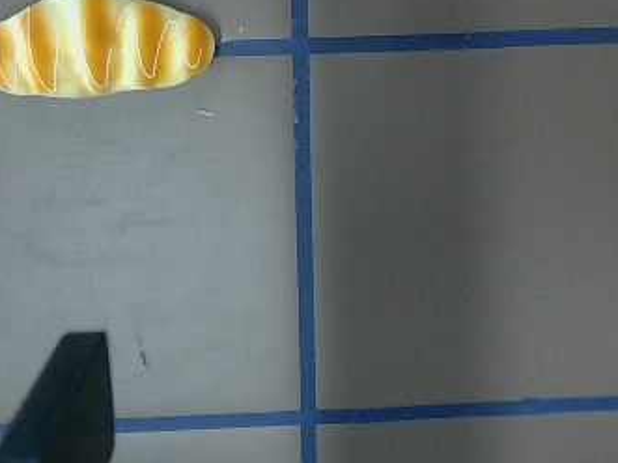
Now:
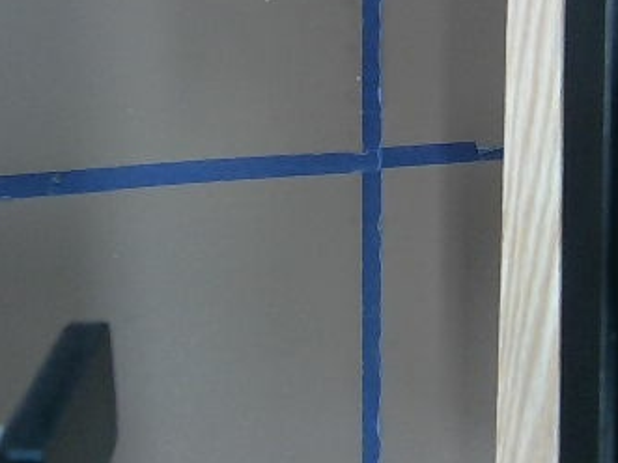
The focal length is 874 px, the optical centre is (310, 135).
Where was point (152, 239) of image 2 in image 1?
[531, 84]
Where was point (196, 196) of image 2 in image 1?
[564, 55]
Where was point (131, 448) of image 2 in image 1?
[508, 235]
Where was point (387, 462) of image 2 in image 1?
out of view
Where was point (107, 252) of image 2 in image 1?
[499, 91]
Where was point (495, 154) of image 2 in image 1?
out of view
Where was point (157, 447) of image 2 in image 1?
[526, 236]
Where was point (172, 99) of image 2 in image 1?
out of view
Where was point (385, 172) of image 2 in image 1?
out of view
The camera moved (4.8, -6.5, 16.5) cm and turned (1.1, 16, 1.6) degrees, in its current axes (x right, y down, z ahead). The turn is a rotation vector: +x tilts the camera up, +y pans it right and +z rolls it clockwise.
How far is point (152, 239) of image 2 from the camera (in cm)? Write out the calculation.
Match in image 1: (531, 84)
Lens distortion: small
Without the rotation = (531, 84) rotated by (-1.1, -16, -1.6) degrees = (281, 100)
Disparity in y = 100 - 239 = -139 px
Pixels from centre = 100 - 135 = -35 px
Depth = (focal length × move down - pixels from centre × move ahead) / disparity = (874 × (-6.5) - (-35) × 16.5) / (-139) = (-5681 - (-577.5)) / (-139) = -5103.5 / (-139) = 36.7 cm
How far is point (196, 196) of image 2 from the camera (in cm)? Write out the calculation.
Match in image 1: (564, 55)
Lens distortion: small
Without the rotation = (564, 55) rotated by (-1.1, -16, -1.6) degrees = (311, 71)
Disparity in y = 71 - 196 = -125 px
Pixels from centre = 71 - 135 = -64 px
Depth = (focal length × move down - pixels from centre × move ahead) / disparity = (874 × (-6.5) - (-64) × 16.5) / (-125) = (-5681 - (-1056)) / (-125) = -4625 / (-125) = 37.0 cm
